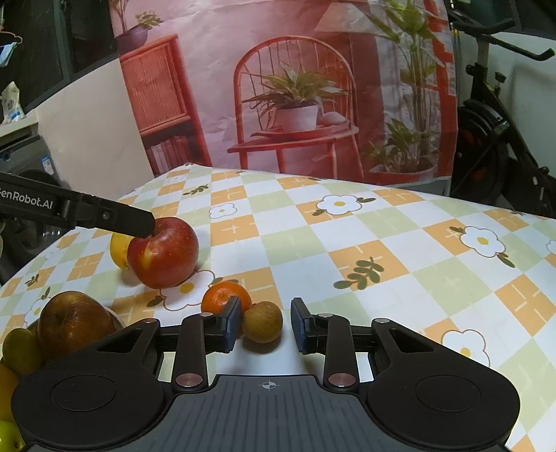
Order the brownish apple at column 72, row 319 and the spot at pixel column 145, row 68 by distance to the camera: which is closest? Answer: brownish apple at column 72, row 319
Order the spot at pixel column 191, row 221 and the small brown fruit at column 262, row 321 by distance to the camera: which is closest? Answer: small brown fruit at column 262, row 321
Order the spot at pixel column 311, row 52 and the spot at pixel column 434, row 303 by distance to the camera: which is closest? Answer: spot at pixel column 434, row 303
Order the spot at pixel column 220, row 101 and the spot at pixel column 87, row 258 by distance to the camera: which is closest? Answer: spot at pixel column 87, row 258
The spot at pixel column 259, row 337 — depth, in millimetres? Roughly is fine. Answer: 159
